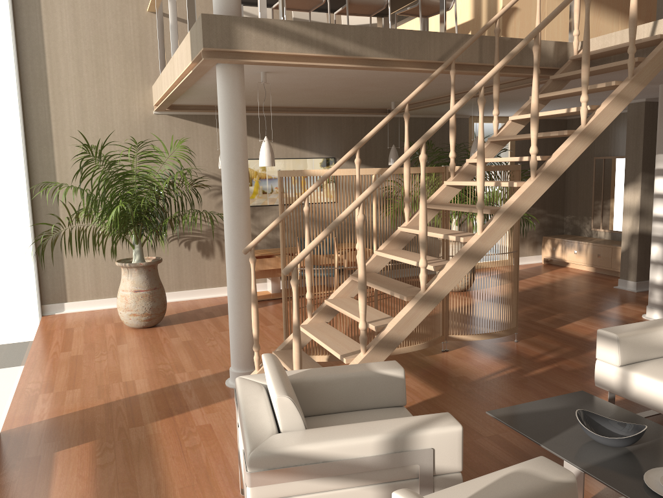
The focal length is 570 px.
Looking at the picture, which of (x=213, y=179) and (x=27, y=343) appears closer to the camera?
(x=27, y=343)

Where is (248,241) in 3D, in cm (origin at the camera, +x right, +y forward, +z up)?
(-62, 433, 6)

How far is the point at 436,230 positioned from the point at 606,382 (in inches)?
58.3

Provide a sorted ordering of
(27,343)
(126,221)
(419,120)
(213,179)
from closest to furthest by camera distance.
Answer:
(27,343)
(126,221)
(213,179)
(419,120)

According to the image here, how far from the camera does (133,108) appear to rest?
700cm

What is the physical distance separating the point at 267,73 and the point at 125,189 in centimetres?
222

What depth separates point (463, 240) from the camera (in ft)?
12.1

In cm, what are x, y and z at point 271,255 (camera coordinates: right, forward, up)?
(-78, 745, -9)

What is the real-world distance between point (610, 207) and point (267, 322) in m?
5.85

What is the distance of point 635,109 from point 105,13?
6544mm

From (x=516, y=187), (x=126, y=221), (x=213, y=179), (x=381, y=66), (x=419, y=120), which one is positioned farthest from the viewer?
(x=419, y=120)

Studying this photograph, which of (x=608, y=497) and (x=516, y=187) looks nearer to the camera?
(x=608, y=497)

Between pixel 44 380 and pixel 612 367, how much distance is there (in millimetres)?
4248

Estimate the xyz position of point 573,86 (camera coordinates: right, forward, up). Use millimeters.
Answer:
(2418, 5742, 1622)

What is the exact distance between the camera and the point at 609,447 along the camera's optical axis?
2732mm

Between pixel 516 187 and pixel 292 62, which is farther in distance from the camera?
pixel 516 187

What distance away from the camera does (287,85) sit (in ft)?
18.9

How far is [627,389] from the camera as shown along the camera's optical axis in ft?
11.6

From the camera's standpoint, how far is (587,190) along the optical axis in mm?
9301

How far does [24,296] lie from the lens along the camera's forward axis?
18.1 feet

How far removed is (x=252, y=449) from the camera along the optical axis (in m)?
2.23

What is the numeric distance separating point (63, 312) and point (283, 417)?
18.0 feet

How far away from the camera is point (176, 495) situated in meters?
2.95
